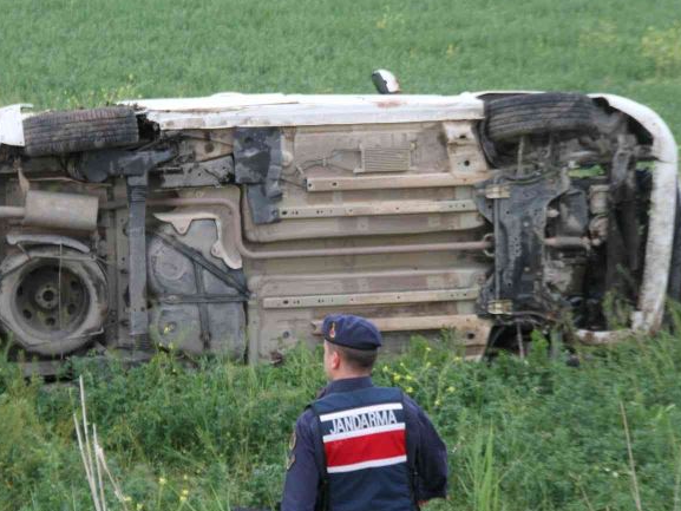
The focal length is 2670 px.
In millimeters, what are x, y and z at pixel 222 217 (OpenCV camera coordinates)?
(-746, -239, 16904)

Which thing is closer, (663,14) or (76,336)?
(76,336)

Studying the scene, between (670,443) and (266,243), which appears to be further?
(266,243)

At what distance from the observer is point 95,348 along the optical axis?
16.7 metres

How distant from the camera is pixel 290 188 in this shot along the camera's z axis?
16.9 m

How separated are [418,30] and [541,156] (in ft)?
79.0

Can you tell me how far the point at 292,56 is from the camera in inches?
1463

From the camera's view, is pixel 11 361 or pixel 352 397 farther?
pixel 11 361

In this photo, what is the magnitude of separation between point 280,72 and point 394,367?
18580mm

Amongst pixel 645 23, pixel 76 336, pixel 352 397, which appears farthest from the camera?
pixel 645 23

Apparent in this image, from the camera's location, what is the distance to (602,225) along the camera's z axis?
17.6 m

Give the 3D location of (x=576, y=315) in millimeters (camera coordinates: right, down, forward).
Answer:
(1567, 400, 17755)

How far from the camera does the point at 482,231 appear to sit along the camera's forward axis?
17518 mm

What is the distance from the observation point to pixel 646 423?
49.1ft

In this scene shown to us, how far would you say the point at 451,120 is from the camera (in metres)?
17.2

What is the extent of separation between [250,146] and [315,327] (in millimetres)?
1277

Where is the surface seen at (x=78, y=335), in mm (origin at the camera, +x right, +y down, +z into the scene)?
(-1625, 498, 16576)

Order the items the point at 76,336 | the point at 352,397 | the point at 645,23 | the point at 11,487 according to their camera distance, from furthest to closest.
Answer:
the point at 645,23
the point at 76,336
the point at 11,487
the point at 352,397

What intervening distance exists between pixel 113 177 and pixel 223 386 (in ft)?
5.41

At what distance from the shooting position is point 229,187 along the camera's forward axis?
17.0 metres

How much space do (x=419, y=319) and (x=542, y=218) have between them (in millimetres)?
1024

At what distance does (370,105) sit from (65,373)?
2.57 meters

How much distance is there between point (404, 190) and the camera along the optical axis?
17172 millimetres
